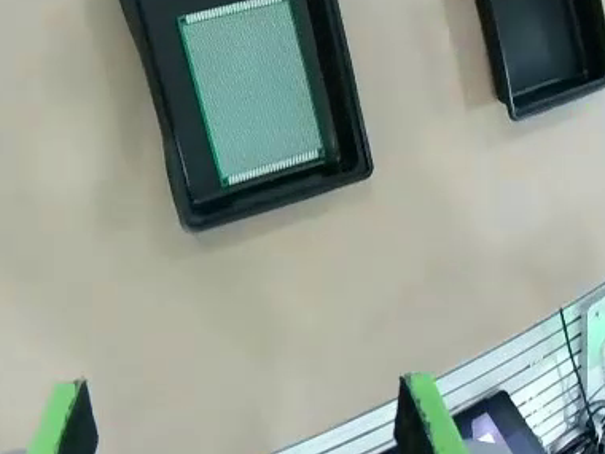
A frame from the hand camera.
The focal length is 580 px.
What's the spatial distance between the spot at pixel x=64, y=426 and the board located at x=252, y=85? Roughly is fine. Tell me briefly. My estimate is 12 inches.
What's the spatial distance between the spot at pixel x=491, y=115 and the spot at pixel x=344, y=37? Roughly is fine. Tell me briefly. My estimate is 6 inches.
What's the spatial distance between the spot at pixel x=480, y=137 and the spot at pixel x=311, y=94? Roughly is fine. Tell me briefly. My estimate is 6 inches.
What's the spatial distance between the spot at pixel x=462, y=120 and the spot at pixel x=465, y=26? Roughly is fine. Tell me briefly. My estimate is 3 inches.
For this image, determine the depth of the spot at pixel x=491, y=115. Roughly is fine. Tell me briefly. About 18 inches from the camera.
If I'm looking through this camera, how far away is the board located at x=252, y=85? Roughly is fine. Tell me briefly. It's about 15 inches away.
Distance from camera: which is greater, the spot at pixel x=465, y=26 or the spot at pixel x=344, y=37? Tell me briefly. The spot at pixel x=465, y=26 sits farther back.
